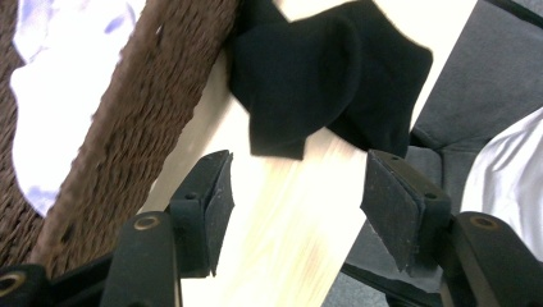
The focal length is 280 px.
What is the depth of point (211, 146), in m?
0.238
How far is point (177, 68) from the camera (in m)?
0.159
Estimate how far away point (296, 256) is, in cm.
25.8
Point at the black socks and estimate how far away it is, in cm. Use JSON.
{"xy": [327, 82], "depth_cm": 22.1}
